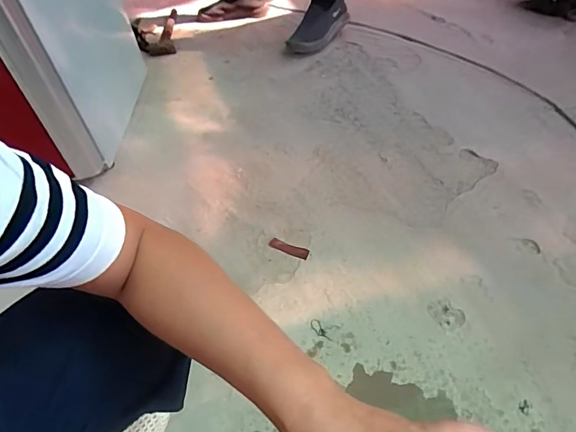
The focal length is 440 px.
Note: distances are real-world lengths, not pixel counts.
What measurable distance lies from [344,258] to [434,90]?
0.758m

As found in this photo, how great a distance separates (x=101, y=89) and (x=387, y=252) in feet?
2.974

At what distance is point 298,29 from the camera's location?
1.611 metres

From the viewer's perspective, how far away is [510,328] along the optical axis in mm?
763

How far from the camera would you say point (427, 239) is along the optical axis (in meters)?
0.923

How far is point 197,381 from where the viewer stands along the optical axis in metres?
0.749

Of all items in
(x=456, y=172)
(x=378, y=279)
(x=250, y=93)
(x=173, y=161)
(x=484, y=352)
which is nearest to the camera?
(x=484, y=352)

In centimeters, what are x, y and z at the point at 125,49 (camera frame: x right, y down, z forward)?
(-48.0, -48.8, 134.3)

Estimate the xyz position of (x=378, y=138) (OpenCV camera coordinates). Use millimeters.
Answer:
(241, -203, 1192)

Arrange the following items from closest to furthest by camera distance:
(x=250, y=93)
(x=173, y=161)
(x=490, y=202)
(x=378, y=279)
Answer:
(x=378, y=279) → (x=490, y=202) → (x=173, y=161) → (x=250, y=93)

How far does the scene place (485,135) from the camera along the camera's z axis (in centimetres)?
132.0

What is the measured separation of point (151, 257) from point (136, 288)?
1.23 inches

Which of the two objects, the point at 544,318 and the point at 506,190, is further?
the point at 506,190

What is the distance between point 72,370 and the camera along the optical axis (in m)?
0.365

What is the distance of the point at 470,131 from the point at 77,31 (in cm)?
117.4

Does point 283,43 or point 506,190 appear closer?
point 506,190

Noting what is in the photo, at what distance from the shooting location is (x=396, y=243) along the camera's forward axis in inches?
36.11

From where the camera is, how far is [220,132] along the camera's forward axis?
1.266 meters

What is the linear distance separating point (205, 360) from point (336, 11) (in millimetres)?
1412

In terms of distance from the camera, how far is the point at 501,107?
131.3cm

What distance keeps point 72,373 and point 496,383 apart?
2.091 feet

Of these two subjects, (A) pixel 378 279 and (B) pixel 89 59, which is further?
(B) pixel 89 59

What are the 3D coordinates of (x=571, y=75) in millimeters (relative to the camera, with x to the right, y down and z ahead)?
(817, -400, 1297)
